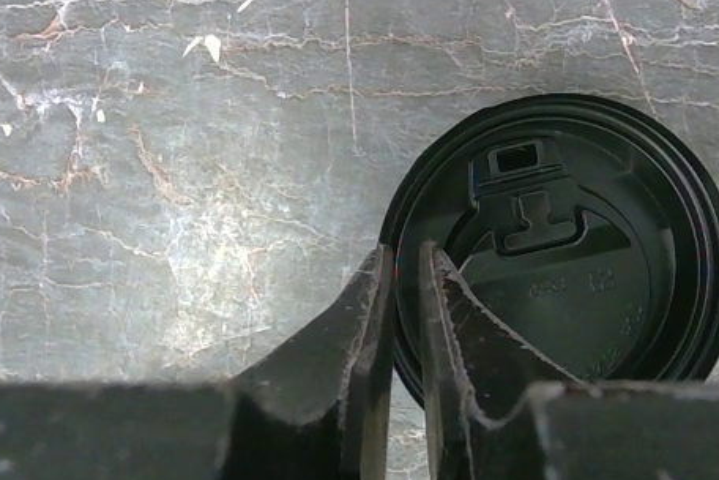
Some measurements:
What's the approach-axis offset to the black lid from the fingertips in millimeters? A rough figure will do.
25
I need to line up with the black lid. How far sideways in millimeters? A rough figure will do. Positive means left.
-39
